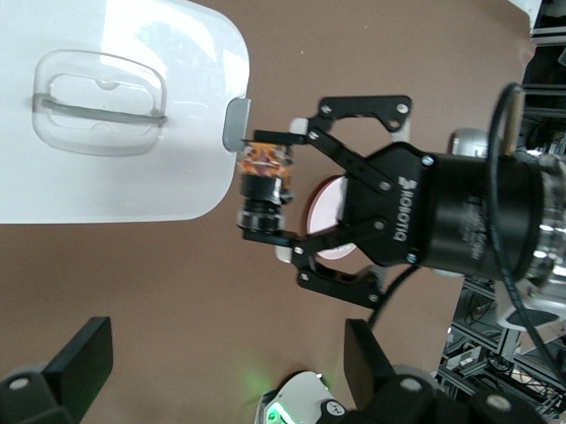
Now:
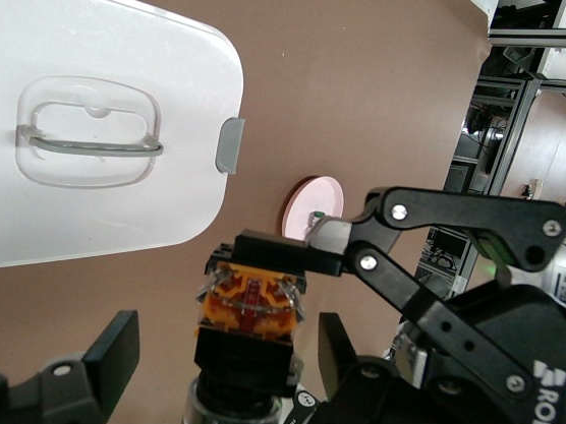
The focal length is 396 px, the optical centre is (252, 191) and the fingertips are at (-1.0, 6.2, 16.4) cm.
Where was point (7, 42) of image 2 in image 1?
[25, 17]
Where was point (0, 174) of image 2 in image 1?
[18, 136]
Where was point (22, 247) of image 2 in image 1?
[37, 206]
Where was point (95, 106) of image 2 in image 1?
[104, 79]
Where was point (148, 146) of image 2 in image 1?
[151, 115]
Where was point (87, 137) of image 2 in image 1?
[96, 106]
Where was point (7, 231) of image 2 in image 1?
[24, 189]
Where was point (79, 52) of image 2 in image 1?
[90, 29]
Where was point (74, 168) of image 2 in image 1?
[86, 136]
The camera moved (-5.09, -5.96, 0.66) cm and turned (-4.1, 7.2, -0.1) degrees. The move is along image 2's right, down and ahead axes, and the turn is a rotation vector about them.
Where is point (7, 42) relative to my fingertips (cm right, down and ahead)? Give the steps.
In image 1: (25, 17)
Lens distortion: small
Without the rotation = (25, 17) rotated by (4.1, -7.2, 0.1) degrees = (-57, -36)
Parallax in y = -36 − 42 = -78 px
Pixels from centre = -36 − 191 = -227 px
Depth = (focal length × move down − pixels from centre × move ahead) / parallax = (396 × (-5.96) − (-227) × 0.66) / (-78) = (-2360.16 − (-149.82)) / (-78) = -2210.34 / (-78) = 28.3 cm
Right of the camera ≈ -17.7 cm
Down from the camera ≈ -10.8 cm
Offset = (right, down, depth) − fingertips = (-17.7, -10.8, 28.3) − (-1.0, 6.2, 16.4) = (-16.7, -17.0, 11.9) cm
Between the fingers? no
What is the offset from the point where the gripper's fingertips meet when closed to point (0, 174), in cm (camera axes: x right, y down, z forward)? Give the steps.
In image 1: (18, 136)
Lens distortion: small
Without the rotation = (18, 136) rotated by (4.1, -7.2, 0.1) degrees = (-59, 100)
Parallax in y = 100 − 174 = -74 px
Pixels from centre = 100 − 191 = -91 px
Depth = (focal length × move down − pixels from centre × move ahead) / parallax = (396 × (-5.96) − (-91) × 0.66) / (-74) = (-2360.16 − (-60.06)) / (-74) = -2300.1 / (-74) = 31.1 cm
Right of the camera ≈ -20.0 cm
Down from the camera ≈ -1.4 cm
Offset = (right, down, depth) − fingertips = (-20.0, -1.4, 31.1) − (-1.0, 6.2, 16.4) = (-19.0, -7.6, 14.7) cm
Between the fingers? no
